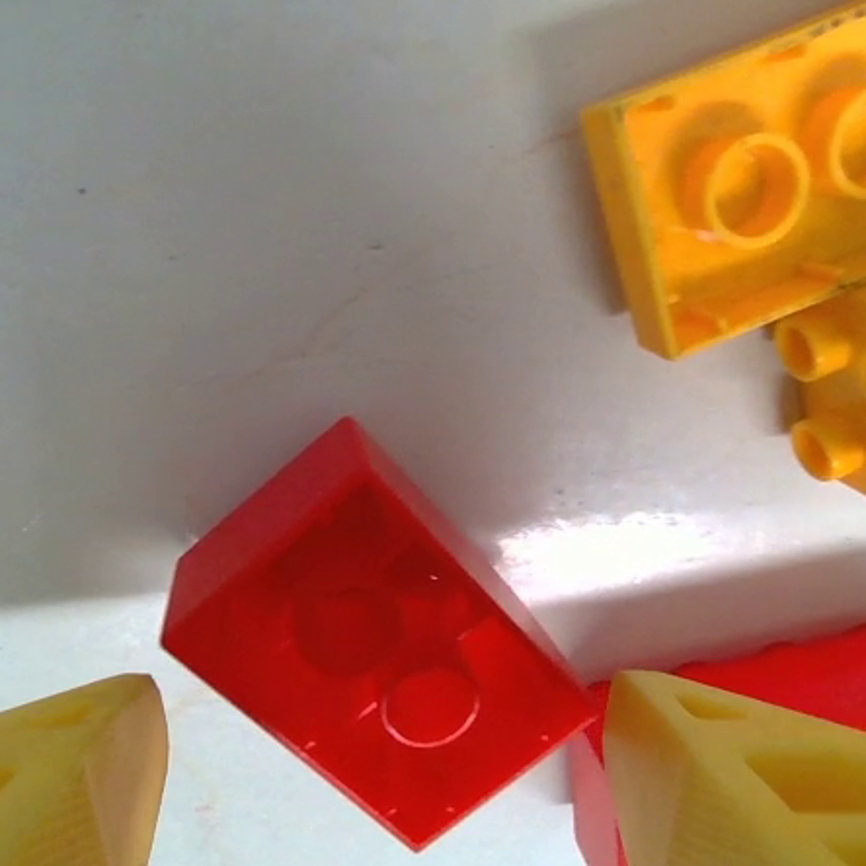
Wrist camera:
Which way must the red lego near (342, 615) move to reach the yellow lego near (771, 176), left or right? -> Right
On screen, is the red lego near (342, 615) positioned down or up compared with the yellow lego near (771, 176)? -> Down
